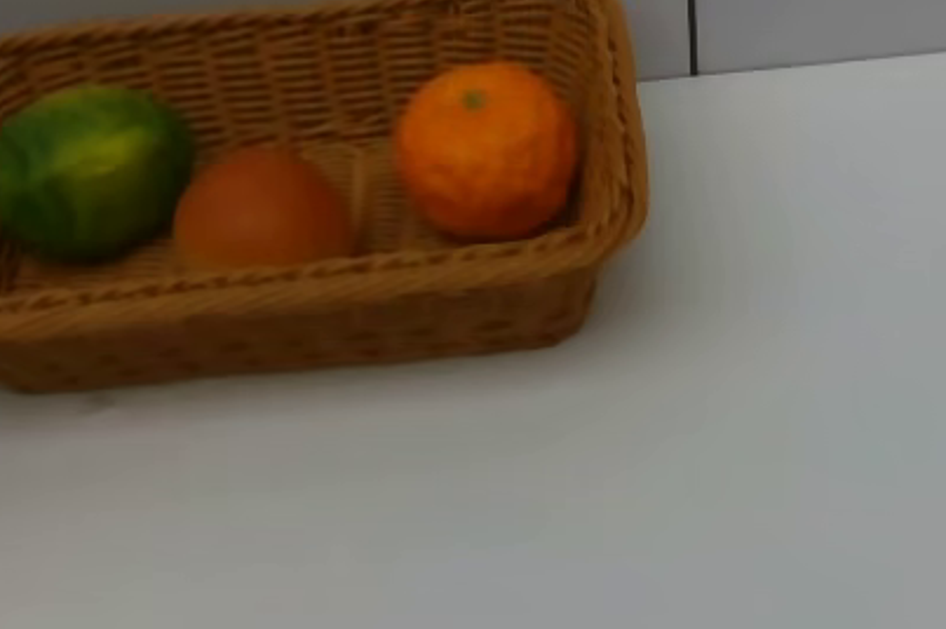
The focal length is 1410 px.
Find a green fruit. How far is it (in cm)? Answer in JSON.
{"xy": [90, 167], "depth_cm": 57.0}
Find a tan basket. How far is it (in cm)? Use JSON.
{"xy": [318, 80], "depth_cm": 65.8}
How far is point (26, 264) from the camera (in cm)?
62.0
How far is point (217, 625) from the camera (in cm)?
48.7
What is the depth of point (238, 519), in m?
0.521
